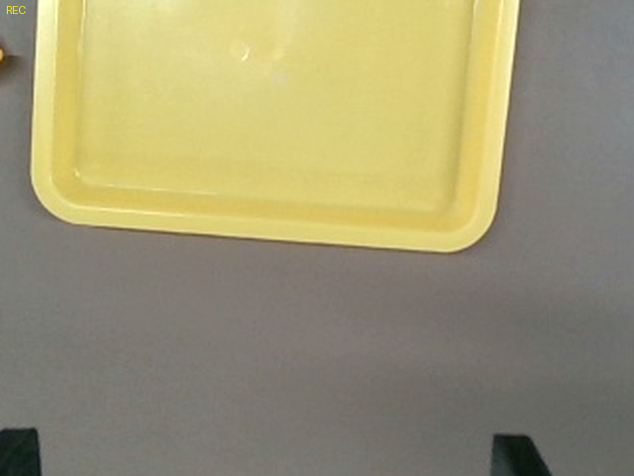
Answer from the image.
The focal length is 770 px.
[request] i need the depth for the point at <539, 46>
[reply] Looks like 22 inches.
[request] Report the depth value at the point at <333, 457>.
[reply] The depth is 24 inches.
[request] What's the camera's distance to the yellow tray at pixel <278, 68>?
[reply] The yellow tray at pixel <278, 68> sits about 22 inches away.
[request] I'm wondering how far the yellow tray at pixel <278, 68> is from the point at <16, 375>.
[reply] That's roughly 12 inches.
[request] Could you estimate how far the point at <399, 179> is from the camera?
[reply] Maybe 23 inches.
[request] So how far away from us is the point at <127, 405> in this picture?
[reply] It's about 24 inches away.
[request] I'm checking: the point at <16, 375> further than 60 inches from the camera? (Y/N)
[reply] N
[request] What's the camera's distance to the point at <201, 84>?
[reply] 22 inches, roughly.
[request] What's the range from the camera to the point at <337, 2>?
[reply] It's 21 inches away.
